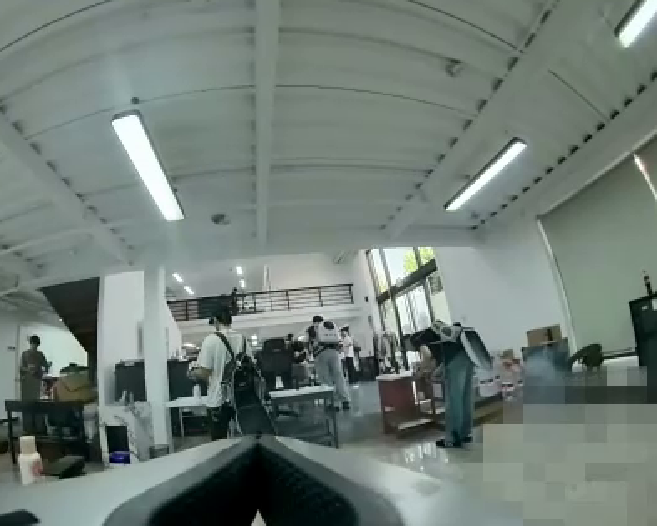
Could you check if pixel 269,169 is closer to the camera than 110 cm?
no
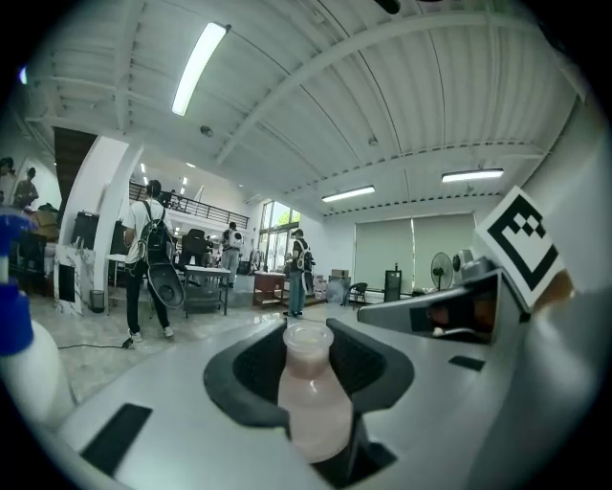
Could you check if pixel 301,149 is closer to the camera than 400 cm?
yes
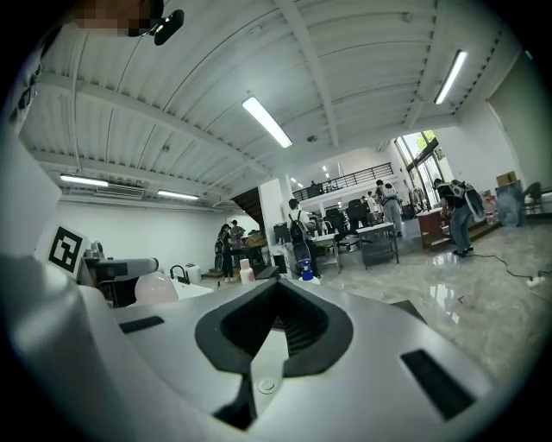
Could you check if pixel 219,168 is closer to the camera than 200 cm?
no
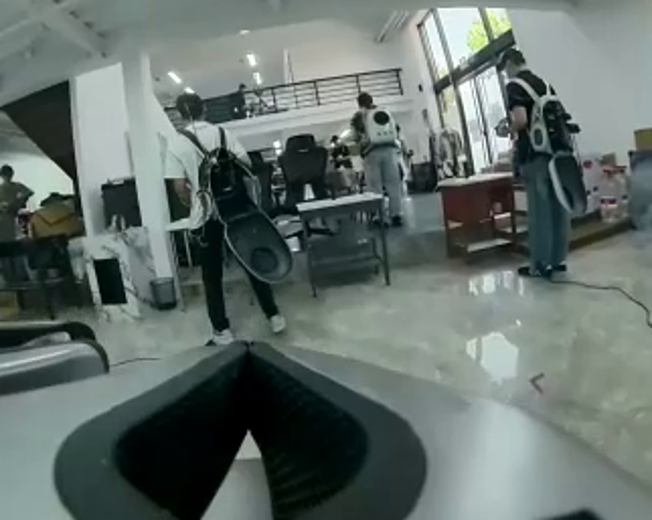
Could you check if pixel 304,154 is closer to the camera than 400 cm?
yes
